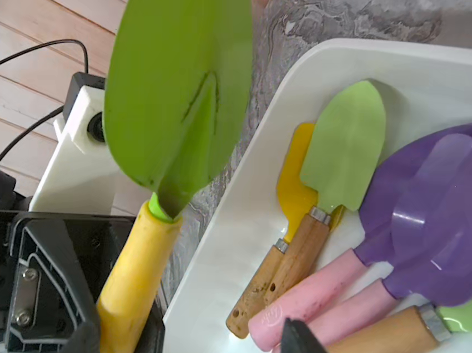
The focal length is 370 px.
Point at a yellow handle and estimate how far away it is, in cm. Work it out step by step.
Location: (124, 302)
Edge pixels: (97, 298), (147, 318)
Span in pixels = sqrt((147 - 97)^2 + (318 - 298)^2) = 54 px
Real span: about 2.1 cm
Distance from the camera = focal length * real span / span in pixels = 370 * 2.1 / 54 = 14.4 cm
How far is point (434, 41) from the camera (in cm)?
29.3
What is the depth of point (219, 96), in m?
0.130
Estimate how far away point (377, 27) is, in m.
0.358
